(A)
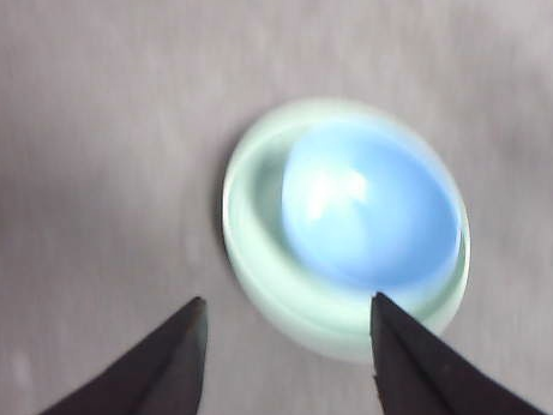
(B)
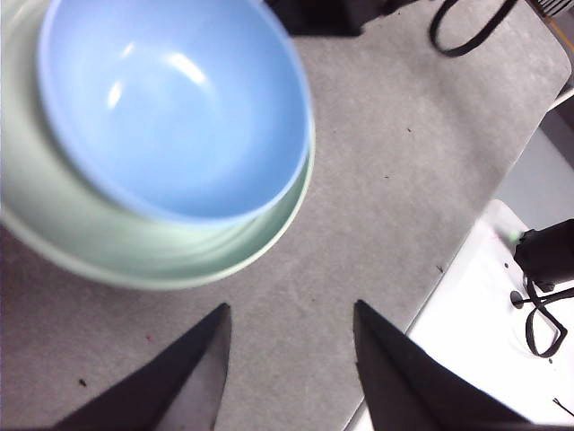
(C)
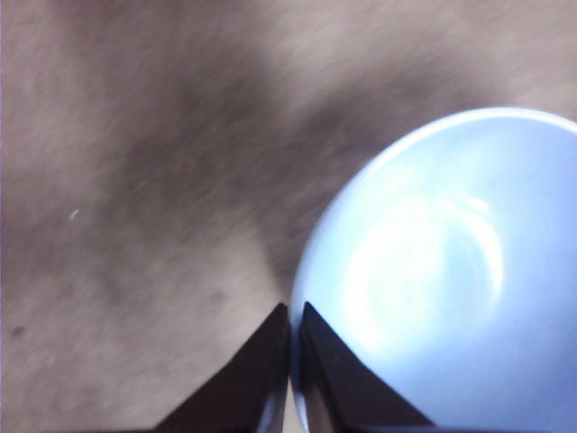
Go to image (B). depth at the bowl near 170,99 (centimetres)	26.9
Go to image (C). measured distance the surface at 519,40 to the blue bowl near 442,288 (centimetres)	13.4
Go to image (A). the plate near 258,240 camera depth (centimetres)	40.1
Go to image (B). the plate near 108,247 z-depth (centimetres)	23.0
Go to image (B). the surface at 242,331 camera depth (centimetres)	29.6
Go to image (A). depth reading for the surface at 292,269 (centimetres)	40.2
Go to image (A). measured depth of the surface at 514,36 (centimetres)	59.6
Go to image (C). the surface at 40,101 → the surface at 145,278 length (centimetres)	7.9
